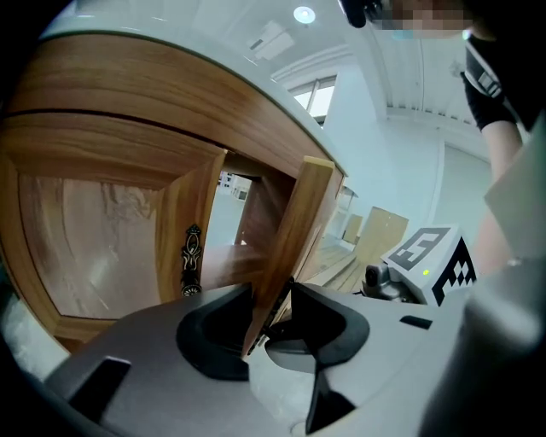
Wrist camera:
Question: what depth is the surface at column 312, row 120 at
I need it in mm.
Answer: approx. 151 millimetres

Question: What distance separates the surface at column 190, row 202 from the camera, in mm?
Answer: approx. 107 millimetres

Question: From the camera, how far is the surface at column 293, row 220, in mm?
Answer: approx. 100 millimetres

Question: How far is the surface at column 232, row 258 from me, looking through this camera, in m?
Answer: approx. 0.384 metres

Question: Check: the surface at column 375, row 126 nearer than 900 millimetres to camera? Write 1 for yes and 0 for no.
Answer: 0

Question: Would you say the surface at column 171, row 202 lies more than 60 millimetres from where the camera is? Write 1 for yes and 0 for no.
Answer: 1

